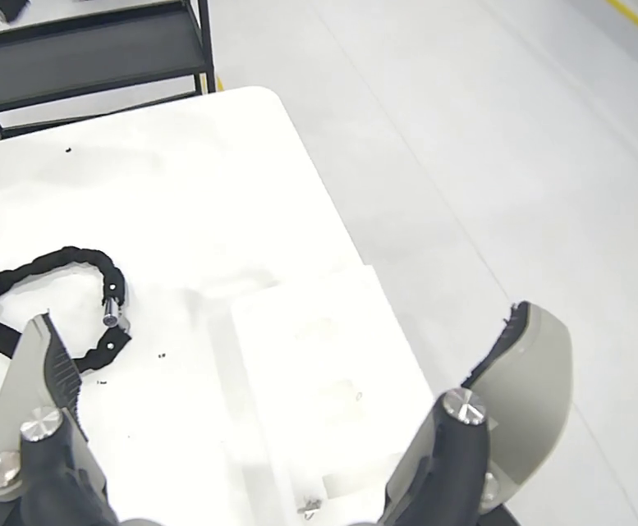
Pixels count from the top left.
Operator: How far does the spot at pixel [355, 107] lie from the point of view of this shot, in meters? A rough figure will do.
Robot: It's roughly 1.71 m from the lens.
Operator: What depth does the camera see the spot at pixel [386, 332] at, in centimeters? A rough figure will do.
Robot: Estimated at 50 cm.
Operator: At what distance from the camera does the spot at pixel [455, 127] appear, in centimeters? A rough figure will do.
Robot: The camera is 173 cm from the spot at pixel [455, 127].
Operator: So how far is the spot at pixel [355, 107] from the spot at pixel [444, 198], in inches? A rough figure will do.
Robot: Close to 21 in.
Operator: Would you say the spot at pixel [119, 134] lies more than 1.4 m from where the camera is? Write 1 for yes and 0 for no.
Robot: 0
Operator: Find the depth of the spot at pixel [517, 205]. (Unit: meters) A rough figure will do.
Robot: About 1.55 m from the camera.
